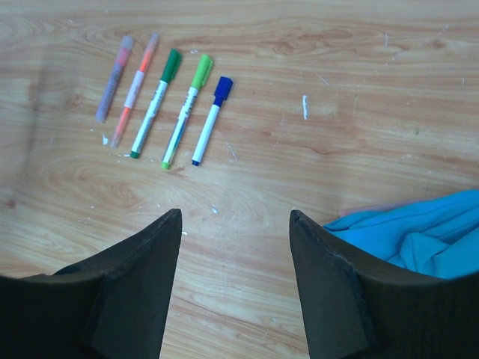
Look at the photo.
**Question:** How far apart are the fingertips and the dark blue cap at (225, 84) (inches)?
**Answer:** Looks like 8.4 in.

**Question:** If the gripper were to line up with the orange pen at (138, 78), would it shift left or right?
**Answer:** Pretty sure it's left.

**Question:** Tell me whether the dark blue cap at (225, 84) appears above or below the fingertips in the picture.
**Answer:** The dark blue cap at (225, 84) appears above the fingertips in the picture.

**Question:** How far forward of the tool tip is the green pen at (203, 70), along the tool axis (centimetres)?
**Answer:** Close to 23.1 cm.

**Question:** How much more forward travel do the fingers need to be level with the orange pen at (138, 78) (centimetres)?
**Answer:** Still 25.0 cm.

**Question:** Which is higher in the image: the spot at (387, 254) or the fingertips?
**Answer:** In the image, the fingertips appear higher than the spot at (387, 254).

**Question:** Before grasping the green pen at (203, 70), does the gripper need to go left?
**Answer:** yes

